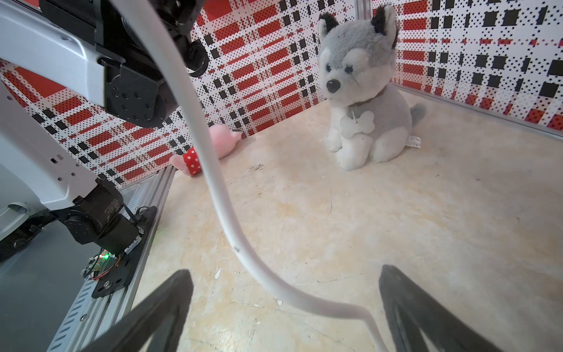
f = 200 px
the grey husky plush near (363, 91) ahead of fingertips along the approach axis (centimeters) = 24.6
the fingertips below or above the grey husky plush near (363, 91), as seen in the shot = below
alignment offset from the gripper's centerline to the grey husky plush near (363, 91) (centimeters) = right 11.4 and up 5.8
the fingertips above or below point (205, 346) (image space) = above
